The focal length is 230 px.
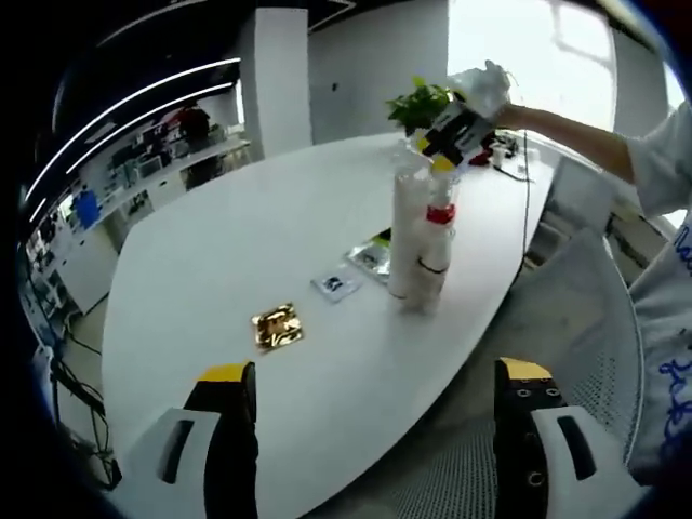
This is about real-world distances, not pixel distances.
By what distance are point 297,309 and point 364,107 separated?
298.2 cm

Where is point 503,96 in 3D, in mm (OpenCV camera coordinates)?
(165, -209, 186)

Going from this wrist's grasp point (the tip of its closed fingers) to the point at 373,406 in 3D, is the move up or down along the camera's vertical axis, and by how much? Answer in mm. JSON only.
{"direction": "down", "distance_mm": 91}

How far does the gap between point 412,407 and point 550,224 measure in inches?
55.04

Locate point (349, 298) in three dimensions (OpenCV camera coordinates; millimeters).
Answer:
(-26, 44, 314)

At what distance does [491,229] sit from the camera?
44.8cm

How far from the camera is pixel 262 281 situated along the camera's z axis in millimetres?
339

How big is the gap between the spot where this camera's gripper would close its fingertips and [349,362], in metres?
0.132

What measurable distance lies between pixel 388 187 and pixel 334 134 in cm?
295.5

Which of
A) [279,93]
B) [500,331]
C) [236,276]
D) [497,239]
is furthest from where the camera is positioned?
[279,93]

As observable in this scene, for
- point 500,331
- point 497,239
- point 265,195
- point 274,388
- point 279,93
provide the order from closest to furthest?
point 274,388
point 500,331
point 497,239
point 265,195
point 279,93

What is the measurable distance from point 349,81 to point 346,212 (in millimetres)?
2928

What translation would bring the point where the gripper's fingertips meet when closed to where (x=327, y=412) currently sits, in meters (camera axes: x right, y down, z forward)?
(-0.040, 0.097, 0.073)

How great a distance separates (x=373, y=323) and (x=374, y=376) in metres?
0.072

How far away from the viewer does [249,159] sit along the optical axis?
255.4cm

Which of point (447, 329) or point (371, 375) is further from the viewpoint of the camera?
point (447, 329)

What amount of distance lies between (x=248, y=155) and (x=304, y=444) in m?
3.210

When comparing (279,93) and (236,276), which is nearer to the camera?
(236,276)

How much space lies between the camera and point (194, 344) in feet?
0.800

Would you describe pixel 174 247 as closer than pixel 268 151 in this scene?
Yes

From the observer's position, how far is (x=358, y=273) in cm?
35.0

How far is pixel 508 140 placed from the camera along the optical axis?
1139 mm

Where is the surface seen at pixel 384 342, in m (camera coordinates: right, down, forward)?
(0.018, 0.089, 0.262)

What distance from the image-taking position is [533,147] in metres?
1.432

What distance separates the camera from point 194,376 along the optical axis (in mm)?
207

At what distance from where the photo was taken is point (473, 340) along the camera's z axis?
0.256 m

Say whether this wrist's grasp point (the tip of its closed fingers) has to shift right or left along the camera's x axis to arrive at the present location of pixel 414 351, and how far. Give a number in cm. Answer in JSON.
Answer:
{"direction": "right", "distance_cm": 5.6}
